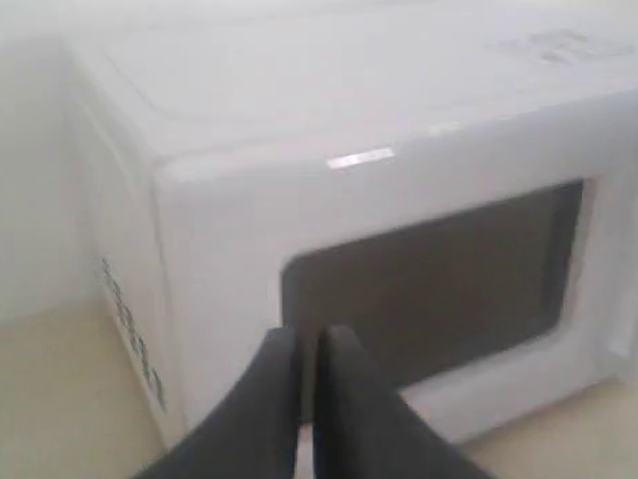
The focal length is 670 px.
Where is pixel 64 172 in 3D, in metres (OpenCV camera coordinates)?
(-0.229, -0.060, 0.606)

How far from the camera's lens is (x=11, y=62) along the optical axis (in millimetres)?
543

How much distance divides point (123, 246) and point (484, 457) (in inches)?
11.87

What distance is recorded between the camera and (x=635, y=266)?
1.602 feet

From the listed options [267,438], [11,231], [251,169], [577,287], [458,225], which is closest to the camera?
[267,438]

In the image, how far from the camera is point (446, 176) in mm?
374

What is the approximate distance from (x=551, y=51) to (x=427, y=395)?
0.266 meters

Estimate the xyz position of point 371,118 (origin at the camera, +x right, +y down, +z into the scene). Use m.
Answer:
(0.030, -0.068, 0.375)

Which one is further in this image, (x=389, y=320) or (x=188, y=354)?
(x=389, y=320)

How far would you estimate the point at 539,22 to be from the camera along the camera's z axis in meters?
0.586

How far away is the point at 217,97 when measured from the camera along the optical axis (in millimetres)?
410

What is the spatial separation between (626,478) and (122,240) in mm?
390

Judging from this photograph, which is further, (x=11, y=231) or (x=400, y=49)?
(x=11, y=231)

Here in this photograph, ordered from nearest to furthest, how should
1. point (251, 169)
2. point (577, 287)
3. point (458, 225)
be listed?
1. point (251, 169)
2. point (458, 225)
3. point (577, 287)

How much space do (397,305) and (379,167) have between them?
0.336 ft

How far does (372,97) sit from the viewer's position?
16.04 inches

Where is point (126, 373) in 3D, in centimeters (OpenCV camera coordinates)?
(-16.8, 11.6, 58.9)

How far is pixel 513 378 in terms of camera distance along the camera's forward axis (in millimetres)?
500

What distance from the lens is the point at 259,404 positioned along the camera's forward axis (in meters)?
0.087

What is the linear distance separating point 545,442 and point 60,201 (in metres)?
0.459

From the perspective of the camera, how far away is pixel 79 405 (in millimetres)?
555

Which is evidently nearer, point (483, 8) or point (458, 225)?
point (458, 225)

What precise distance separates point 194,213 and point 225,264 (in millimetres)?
33
